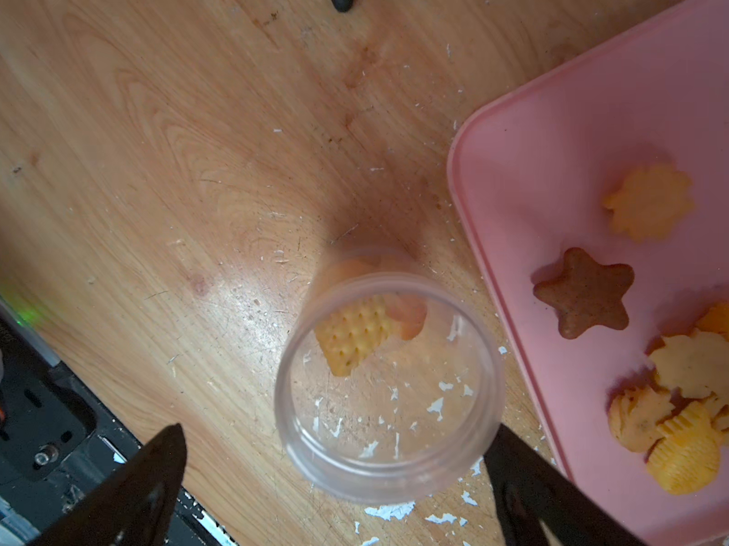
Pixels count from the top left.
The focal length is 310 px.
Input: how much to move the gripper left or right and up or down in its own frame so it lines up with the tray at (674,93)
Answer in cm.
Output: right by 19.3 centimetres, up by 9.2 centimetres
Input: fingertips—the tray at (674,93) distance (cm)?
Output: 25.4 centimetres
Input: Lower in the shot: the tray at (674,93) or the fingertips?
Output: the fingertips
